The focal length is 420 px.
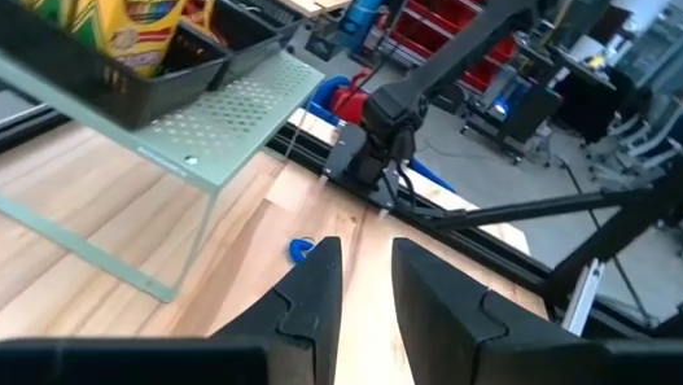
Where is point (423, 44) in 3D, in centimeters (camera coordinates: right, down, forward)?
(73.9, -134.3, 380.9)

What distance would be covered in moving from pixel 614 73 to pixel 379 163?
363.3 cm

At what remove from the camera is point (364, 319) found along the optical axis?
48.1 cm

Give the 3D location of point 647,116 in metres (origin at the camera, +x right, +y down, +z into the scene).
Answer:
(2.628, -0.658, 3.639)

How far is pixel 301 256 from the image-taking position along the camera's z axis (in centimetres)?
49.8

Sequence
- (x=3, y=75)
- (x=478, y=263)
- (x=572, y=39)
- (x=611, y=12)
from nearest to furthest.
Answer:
(x=3, y=75)
(x=478, y=263)
(x=611, y=12)
(x=572, y=39)

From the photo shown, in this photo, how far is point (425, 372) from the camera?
0.08 metres

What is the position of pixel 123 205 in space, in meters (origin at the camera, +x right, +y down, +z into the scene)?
(-0.233, 0.014, 0.441)

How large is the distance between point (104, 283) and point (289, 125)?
0.40 meters

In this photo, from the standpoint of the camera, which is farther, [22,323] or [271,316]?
[22,323]

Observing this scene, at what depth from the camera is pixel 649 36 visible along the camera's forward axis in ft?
12.48

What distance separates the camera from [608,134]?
3693 mm

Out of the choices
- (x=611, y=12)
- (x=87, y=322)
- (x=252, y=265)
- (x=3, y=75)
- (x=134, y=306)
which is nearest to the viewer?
(x=3, y=75)

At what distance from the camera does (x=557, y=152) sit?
3.99 meters

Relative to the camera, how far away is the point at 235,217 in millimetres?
507

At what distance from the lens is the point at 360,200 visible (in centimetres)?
66.1

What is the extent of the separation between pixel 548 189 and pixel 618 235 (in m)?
3.21

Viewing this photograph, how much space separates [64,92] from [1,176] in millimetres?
177

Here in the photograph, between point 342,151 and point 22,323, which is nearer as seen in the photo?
point 22,323

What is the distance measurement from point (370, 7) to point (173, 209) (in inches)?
129.82

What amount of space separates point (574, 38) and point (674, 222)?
2.25m

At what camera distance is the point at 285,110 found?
1.450 ft

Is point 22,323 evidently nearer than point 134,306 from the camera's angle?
Yes
